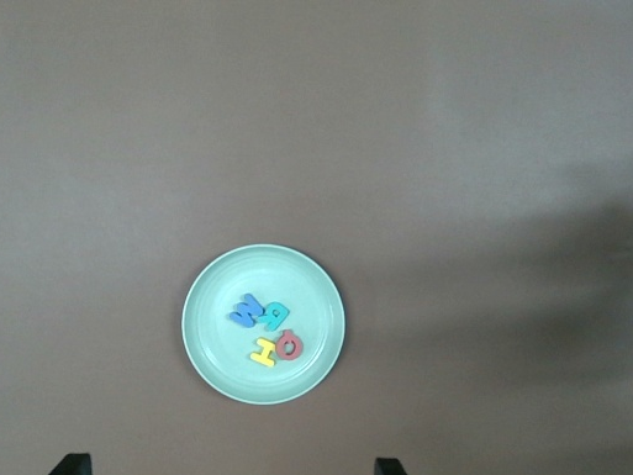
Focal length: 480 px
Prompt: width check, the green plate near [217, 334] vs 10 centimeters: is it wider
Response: yes

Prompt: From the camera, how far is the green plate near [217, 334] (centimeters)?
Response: 61.0 centimeters

